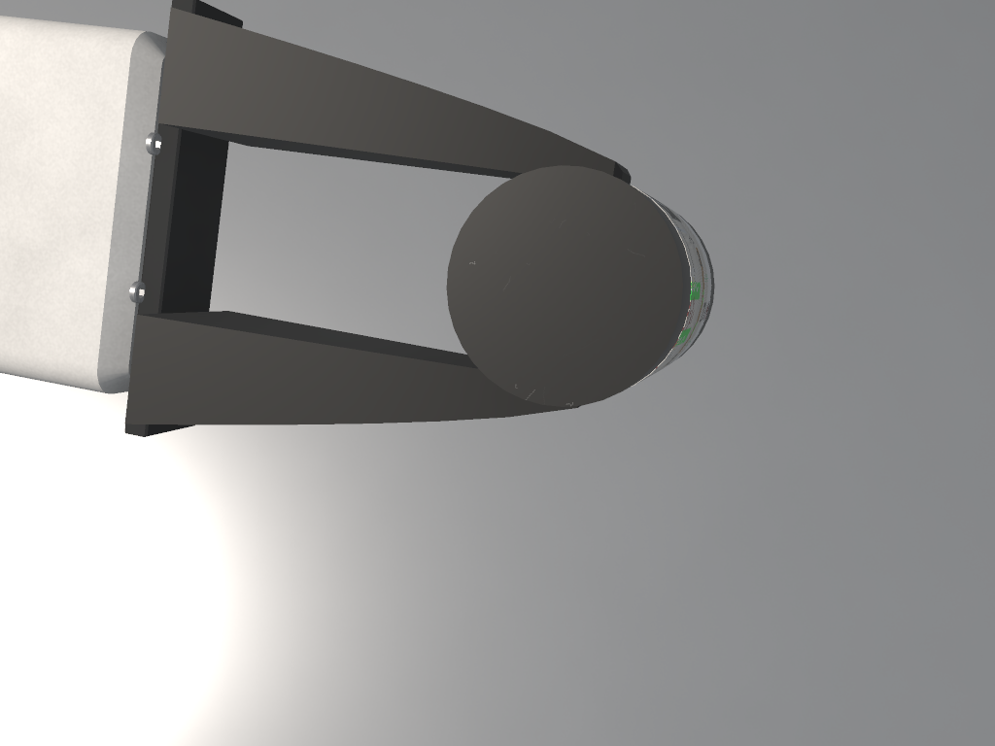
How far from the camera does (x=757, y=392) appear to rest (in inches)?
16.81

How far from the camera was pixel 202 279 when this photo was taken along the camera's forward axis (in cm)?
28.5

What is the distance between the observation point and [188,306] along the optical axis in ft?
0.92

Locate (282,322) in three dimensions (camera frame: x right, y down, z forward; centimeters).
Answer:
(-5.3, -1.2, 28.9)

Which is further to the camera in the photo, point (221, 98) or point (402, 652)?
point (402, 652)

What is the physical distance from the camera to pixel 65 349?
0.27 m

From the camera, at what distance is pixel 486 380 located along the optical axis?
0.819 ft

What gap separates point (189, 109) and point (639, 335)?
0.384ft

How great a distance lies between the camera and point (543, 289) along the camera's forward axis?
0.20m

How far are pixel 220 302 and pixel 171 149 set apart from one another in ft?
0.59

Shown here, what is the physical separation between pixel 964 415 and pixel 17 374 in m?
0.32

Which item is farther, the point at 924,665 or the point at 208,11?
the point at 924,665

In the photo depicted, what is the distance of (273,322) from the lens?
0.29 m

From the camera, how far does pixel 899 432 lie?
1.384 ft

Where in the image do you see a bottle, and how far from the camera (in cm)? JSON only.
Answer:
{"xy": [576, 286], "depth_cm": 20.3}

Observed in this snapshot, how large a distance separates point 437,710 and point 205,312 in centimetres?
17.6

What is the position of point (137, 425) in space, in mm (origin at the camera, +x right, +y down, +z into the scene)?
(-84, 12, 272)

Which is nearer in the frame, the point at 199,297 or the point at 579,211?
the point at 579,211
